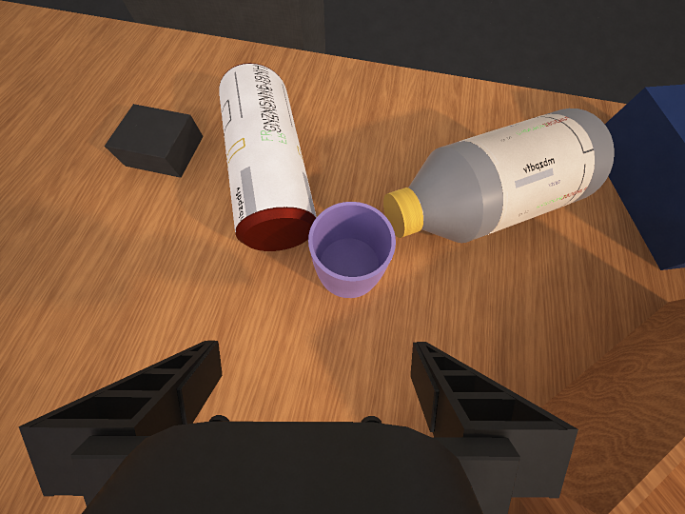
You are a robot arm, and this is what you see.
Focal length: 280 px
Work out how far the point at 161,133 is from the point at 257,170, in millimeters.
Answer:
109 millimeters
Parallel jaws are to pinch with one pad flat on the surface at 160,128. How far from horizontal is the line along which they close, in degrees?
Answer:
90°
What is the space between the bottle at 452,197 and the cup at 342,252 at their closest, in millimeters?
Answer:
10 millimeters
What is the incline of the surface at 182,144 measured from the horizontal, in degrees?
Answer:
90°
